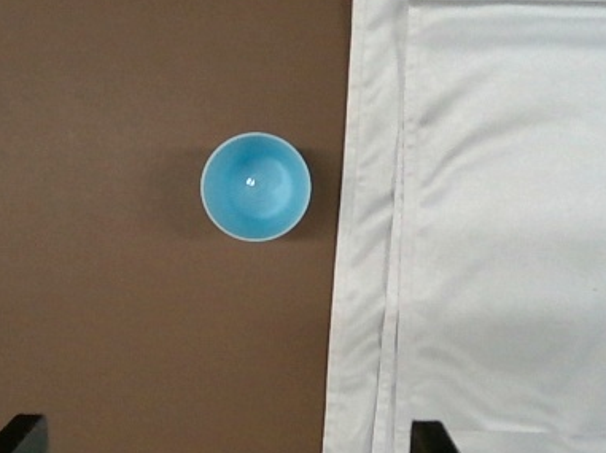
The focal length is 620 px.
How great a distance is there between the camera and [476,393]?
525 millimetres

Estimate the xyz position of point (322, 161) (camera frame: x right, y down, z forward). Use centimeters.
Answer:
(1.5, -5.4, 51.4)

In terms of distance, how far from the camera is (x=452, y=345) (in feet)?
1.714

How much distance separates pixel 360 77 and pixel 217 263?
0.638 feet

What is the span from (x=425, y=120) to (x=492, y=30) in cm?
9.0

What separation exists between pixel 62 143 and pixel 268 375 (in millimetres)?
261

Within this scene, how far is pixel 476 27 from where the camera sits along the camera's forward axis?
1.663 ft

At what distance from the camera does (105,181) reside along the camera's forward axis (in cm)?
50.9

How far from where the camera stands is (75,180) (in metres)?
0.509

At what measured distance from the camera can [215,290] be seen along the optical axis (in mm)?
517

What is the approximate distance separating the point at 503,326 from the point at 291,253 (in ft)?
0.610

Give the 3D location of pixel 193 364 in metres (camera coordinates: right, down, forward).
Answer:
(-0.093, 0.117, 0.519)

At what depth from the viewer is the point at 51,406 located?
517mm

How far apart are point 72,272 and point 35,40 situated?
198mm

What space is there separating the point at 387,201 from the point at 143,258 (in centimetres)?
20.9

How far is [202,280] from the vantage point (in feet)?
1.693

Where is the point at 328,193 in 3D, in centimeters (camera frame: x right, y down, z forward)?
(2.1, -2.8, 51.5)

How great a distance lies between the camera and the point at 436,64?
1.667ft
